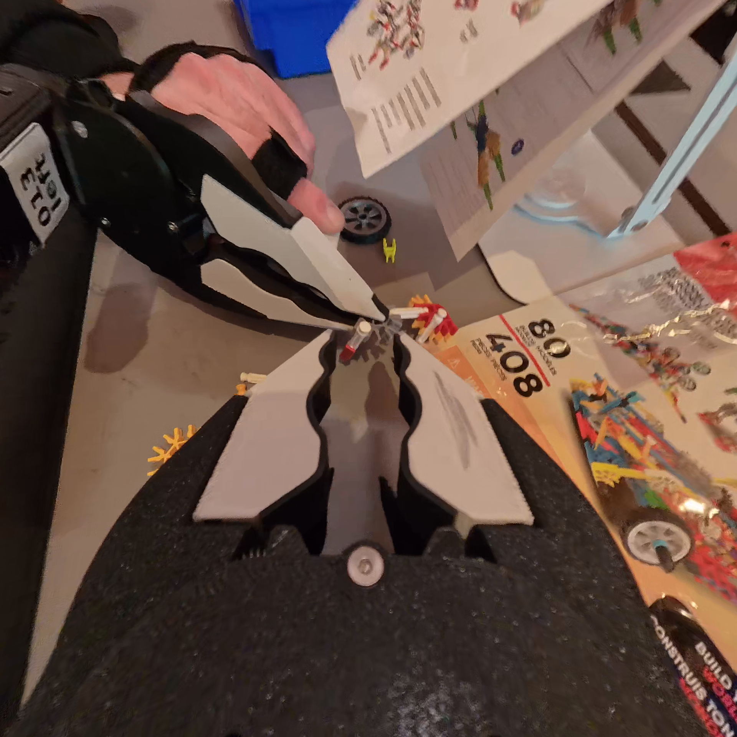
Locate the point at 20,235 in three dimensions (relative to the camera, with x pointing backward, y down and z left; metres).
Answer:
(-0.123, -0.053, 0.139)

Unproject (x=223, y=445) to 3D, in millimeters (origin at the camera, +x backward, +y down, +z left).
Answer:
(-78, 19, 37)

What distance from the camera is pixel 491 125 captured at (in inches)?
6.66

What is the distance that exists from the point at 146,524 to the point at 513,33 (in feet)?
0.573

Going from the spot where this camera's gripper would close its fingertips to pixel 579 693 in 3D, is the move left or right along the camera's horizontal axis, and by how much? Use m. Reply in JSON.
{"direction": "right", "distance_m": 0.026}

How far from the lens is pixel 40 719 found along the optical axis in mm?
40

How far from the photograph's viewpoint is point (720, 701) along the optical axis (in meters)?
0.135

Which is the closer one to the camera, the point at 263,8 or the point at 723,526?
the point at 723,526

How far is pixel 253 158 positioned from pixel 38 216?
94 mm

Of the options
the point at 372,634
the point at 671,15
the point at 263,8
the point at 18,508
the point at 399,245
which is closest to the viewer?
the point at 372,634

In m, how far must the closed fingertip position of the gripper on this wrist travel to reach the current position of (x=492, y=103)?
0.147

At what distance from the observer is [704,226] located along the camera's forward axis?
271 millimetres

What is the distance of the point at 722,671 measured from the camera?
14.0 cm

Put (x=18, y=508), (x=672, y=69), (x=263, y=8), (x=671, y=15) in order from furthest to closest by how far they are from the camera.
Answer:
(x=672, y=69) → (x=263, y=8) → (x=18, y=508) → (x=671, y=15)

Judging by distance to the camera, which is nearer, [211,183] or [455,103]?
[455,103]

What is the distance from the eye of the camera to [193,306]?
0.219 m

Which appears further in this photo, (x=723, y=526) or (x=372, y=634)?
(x=723, y=526)

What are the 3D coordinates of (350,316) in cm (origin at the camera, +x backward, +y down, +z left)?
(-17.2, -2.9, 1.0)

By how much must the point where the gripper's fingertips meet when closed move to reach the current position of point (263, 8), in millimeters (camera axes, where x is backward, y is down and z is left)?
(-123, -306, 94)

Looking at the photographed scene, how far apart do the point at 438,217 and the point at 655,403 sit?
0.206 meters

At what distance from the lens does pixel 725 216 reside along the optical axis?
0.278 metres

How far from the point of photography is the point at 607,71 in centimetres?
12.3

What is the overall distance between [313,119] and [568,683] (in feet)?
1.311

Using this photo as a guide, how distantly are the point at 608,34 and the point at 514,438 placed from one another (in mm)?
166

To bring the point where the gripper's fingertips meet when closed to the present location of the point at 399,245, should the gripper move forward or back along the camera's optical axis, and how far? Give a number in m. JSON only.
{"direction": "forward", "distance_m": 0.096}

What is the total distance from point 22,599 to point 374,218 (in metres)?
0.305

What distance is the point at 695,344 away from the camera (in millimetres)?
217
